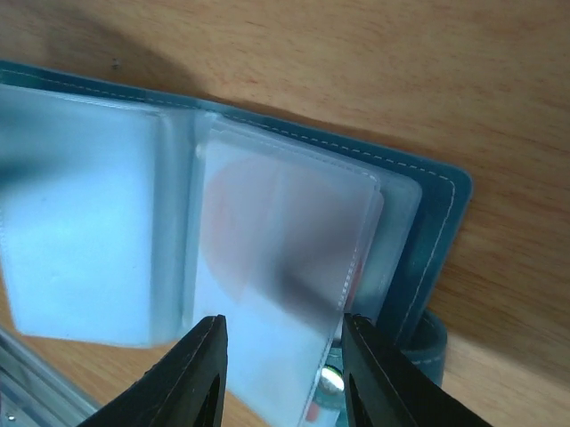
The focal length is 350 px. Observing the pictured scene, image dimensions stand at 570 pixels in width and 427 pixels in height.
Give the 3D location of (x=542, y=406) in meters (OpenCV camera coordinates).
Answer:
(0.069, 0.052, 0.093)

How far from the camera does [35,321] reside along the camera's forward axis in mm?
132

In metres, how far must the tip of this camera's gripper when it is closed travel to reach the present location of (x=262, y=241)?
0.027

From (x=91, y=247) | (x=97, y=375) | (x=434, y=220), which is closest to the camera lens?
(x=434, y=220)

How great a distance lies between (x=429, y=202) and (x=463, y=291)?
27 mm

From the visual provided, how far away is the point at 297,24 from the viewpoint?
0.091 m

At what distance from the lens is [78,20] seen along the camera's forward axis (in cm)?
12.5

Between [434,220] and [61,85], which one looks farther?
[61,85]

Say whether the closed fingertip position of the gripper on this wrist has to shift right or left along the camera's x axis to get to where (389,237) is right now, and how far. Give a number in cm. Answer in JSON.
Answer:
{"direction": "right", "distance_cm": 2.6}

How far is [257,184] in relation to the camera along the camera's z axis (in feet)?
0.325

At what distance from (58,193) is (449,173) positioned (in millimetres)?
115

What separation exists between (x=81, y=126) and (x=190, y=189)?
3.6 cm

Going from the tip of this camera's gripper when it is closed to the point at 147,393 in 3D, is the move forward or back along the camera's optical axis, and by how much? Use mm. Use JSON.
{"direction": "back", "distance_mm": 38}

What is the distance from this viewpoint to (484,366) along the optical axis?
96 mm

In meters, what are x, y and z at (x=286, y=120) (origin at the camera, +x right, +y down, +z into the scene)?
(0.001, -0.026, 0.101)

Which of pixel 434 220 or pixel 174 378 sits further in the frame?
pixel 434 220

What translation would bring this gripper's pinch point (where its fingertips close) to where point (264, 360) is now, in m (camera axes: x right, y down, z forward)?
(-0.006, 0.015, 0.019)

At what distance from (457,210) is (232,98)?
0.231 feet

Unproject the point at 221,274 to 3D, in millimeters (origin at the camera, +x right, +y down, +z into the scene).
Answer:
(-20, 21, 117)

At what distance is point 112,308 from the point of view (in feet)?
0.419

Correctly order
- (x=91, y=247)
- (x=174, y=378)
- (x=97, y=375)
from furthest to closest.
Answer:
(x=97, y=375)
(x=91, y=247)
(x=174, y=378)

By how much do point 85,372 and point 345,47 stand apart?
0.229 m

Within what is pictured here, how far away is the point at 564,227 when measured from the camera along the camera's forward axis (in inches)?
3.08

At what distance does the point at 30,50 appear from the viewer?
0.142 m

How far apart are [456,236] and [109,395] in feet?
0.697

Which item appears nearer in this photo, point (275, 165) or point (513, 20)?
point (513, 20)

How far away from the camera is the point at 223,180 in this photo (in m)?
0.105
